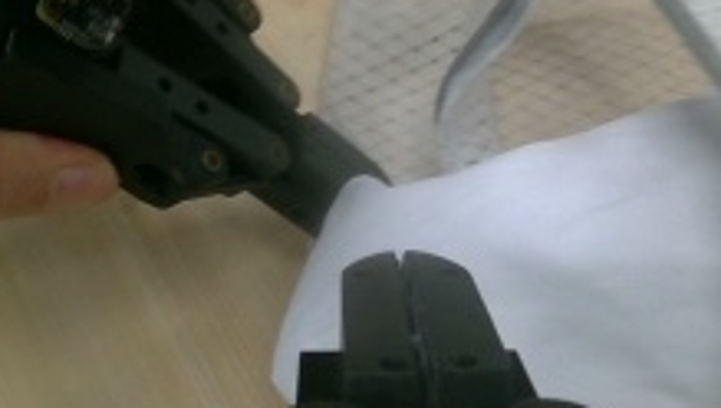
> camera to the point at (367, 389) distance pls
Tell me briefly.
Depth: 77 mm.
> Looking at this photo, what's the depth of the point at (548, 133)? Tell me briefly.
About 222 mm from the camera.
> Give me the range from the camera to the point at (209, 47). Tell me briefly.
It's 177 mm away.
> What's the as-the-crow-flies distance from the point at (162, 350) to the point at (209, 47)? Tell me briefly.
It's about 89 mm.
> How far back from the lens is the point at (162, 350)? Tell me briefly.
I'd estimate 207 mm.
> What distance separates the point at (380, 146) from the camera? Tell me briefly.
Depth: 224 mm.
